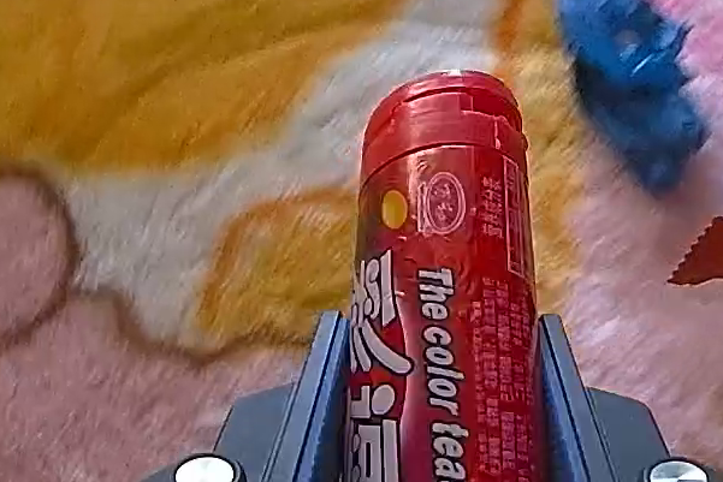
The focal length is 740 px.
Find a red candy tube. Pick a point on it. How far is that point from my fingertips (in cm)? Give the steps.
Where the fingertips would meet: pixel (441, 348), depth: about 13.1 cm
Red candy tube: pixel (439, 328), depth: about 9.6 cm
Forward = object depth - fingertip depth = 9.6 - 13.1 = -3.5 cm
Right of the fingertips: about 0.0 cm
Down from the fingertips: about -1.2 cm
Total distance = sqrt(forward^2 + right^2 + down^2) = sqrt((-3.5)^2 + 0.0^2 + (-1.2)^2) = 3.7 cm
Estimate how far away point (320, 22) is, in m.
0.255
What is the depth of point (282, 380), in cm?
16.3
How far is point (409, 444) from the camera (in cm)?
8.8
